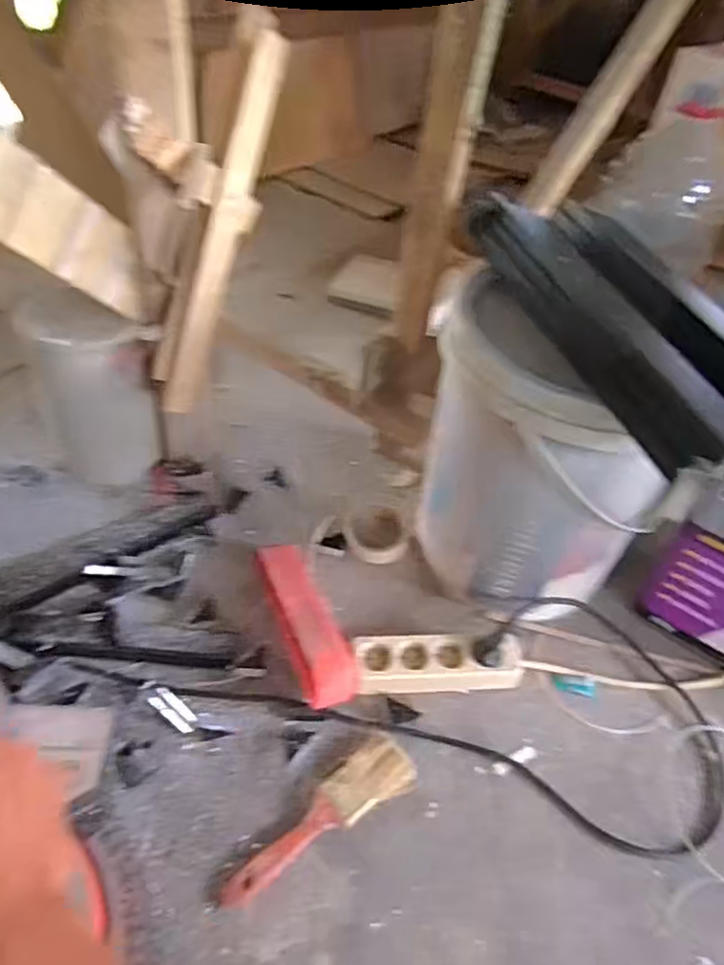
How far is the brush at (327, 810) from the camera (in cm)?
67.5
